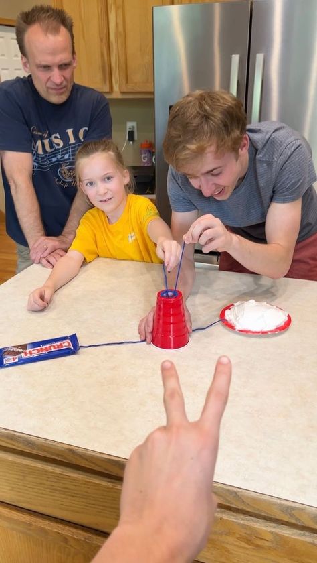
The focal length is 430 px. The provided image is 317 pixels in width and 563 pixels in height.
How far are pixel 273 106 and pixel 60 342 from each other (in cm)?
190

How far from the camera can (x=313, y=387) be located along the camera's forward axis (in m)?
0.85

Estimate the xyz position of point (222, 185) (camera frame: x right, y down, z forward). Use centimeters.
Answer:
(17, -25, 113)

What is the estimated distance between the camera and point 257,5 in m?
2.19

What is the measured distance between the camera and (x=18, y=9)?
368 centimetres

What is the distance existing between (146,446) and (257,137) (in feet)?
3.17

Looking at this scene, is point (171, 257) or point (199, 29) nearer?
point (171, 257)

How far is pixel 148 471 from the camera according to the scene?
47cm

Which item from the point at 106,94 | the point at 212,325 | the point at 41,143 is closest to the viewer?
the point at 212,325

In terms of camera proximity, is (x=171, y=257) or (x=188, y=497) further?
(x=171, y=257)

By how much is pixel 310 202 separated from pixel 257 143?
1.15 feet

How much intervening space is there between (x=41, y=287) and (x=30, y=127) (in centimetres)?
84

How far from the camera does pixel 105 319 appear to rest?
3.68 ft

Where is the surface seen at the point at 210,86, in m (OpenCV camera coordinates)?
(0.29, -1.07, 2.39)

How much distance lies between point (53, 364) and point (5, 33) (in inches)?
149

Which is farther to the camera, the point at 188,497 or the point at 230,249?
the point at 230,249

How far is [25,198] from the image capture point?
1.74 m

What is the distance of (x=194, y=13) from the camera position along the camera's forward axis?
7.51ft

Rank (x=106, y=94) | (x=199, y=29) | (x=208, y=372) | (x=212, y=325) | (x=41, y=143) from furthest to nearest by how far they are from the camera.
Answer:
(x=106, y=94), (x=199, y=29), (x=41, y=143), (x=212, y=325), (x=208, y=372)

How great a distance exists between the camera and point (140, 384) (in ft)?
2.86

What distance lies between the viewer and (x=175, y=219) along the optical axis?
138cm

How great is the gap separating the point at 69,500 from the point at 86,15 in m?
3.00

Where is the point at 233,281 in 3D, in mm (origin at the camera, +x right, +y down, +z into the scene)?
(226, -1, 1317)
